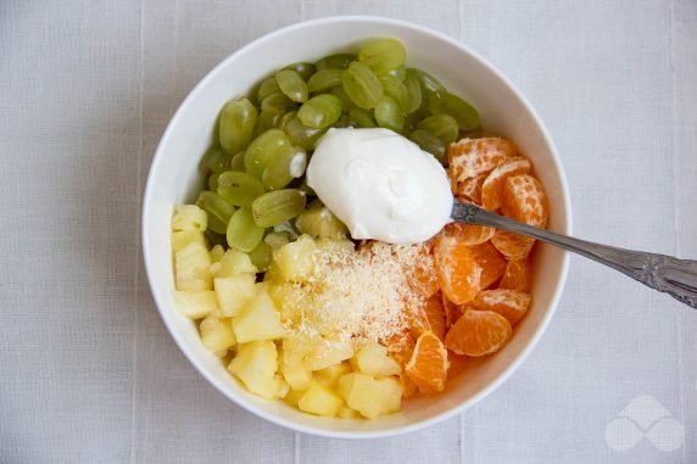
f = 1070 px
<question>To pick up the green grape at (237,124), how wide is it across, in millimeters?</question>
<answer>17 millimeters</answer>
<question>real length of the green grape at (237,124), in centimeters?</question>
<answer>2.7 centimeters</answer>
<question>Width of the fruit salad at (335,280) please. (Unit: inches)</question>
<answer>6.8 inches</answer>
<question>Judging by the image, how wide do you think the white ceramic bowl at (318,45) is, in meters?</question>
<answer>0.201 meters</answer>
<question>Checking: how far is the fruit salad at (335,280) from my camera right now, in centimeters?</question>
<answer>50.7 centimeters</answer>
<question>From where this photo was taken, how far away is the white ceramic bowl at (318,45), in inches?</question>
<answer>20.6 inches</answer>
